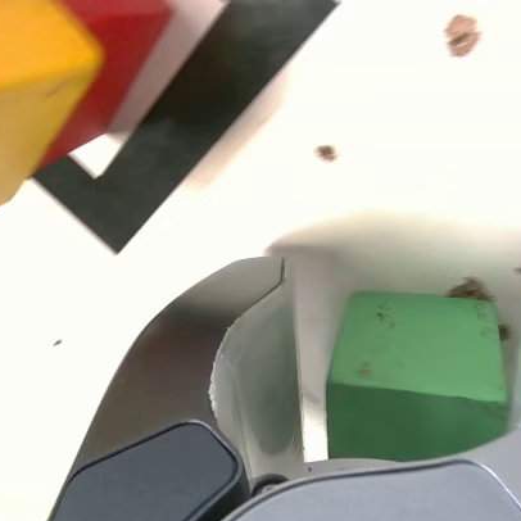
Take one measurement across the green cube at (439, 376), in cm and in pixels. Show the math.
True size ≈ 3.8 cm
Edge pixels: (329, 376), (503, 376)
Size in the image = 503 − 329 = 174 px
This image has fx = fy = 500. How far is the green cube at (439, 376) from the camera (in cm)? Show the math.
Depth = focal length × true size ÷ size in the image = 500 × 3.8 ÷ 174 = 10.9 cm
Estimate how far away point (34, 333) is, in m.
0.189
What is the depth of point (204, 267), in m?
0.154
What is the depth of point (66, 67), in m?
0.078
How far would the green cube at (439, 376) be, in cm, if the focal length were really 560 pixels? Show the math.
Depth = focal length × true size ÷ size in the image = 560 × 3.8 ÷ 174 = 12.2 cm
